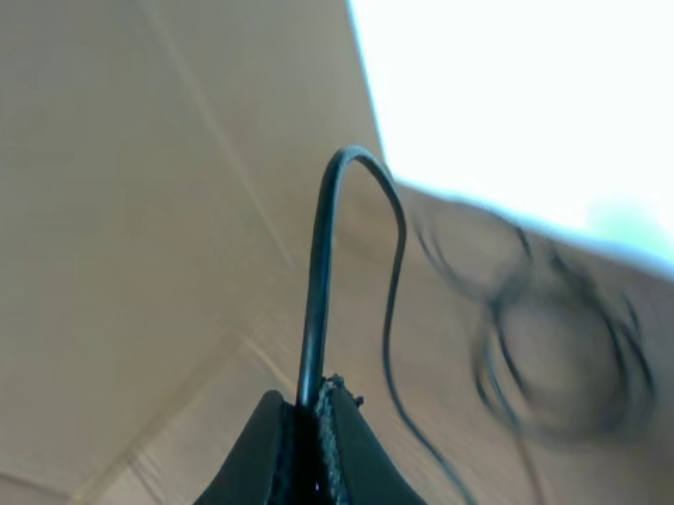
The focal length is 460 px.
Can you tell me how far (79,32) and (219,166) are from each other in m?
0.180

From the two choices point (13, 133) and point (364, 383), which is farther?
point (364, 383)

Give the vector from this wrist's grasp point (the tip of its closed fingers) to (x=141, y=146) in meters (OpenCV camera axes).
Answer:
(-0.175, -0.133, 0.319)

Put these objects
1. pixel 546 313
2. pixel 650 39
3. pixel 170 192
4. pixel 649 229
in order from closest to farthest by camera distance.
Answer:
pixel 650 39 → pixel 170 192 → pixel 649 229 → pixel 546 313

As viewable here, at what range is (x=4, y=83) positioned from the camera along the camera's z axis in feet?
1.057

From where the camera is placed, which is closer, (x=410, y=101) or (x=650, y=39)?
(x=650, y=39)

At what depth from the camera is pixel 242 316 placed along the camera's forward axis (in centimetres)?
60.9

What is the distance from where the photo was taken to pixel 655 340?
19.66 inches

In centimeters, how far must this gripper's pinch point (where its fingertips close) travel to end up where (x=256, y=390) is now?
49.0

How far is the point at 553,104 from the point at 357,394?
1.207ft

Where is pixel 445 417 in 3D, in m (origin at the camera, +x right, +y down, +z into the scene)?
(0.114, 0.175, 0.491)

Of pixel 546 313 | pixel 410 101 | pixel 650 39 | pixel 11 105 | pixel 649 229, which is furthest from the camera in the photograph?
pixel 410 101

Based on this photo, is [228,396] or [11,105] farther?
[228,396]

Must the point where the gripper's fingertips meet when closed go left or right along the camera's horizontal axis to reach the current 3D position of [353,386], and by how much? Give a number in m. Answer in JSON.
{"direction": "right", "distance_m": 0.026}

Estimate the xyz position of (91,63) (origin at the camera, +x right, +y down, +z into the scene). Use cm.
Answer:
(-20.1, -15.5, 35.8)

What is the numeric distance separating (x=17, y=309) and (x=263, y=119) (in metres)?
0.308

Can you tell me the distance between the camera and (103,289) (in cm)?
44.6

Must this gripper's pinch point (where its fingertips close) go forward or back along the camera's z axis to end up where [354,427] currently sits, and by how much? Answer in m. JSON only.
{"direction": "back", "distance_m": 0.021}

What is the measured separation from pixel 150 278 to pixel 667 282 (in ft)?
1.886

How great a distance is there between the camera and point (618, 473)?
1.409 feet

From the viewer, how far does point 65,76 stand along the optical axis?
348 mm

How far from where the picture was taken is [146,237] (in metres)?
0.458

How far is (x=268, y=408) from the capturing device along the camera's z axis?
0.262 feet

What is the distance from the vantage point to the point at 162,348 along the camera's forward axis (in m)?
0.531

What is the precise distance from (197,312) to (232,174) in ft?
0.574

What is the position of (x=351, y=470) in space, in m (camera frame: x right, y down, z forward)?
(0.002, 0.029, 0.061)

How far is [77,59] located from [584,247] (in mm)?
565
